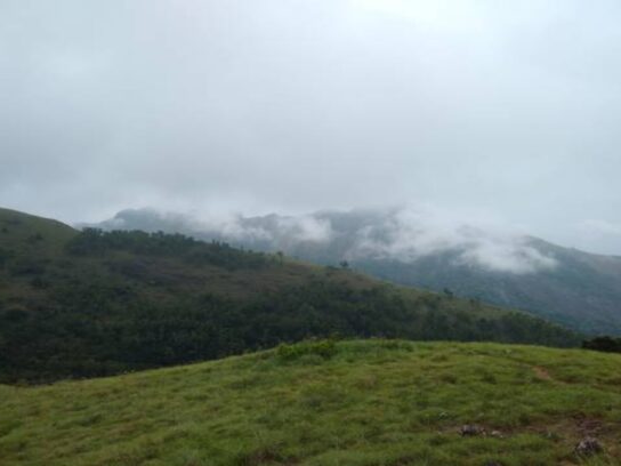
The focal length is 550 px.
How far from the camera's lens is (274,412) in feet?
48.8

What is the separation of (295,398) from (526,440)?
670 centimetres

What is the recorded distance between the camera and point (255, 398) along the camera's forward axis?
54.9 feet

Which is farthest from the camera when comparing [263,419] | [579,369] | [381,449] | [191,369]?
[191,369]

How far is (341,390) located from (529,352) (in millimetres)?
8283

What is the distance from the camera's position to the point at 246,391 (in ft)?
58.3

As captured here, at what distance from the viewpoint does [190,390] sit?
61.3 ft

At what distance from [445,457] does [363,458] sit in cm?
162

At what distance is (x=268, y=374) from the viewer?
19.2 m

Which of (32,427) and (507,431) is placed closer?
(507,431)

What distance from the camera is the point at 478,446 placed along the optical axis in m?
11.4

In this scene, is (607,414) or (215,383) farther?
(215,383)

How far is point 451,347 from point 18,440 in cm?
1518

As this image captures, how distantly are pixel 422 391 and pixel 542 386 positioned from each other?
3.37m

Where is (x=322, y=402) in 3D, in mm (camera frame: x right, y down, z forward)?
(337, 4711, 15342)

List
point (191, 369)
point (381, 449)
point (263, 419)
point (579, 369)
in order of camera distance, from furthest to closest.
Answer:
1. point (191, 369)
2. point (579, 369)
3. point (263, 419)
4. point (381, 449)

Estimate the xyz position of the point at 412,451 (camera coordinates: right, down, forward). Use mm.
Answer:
(2082, 4461, 11227)

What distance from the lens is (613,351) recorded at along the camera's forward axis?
94.9 ft

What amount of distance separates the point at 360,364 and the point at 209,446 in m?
7.71

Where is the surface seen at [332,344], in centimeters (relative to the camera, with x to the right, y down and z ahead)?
(89, 444, 2200)

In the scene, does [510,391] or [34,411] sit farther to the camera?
[34,411]

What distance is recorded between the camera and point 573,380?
16.2 metres

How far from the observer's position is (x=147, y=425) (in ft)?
50.8
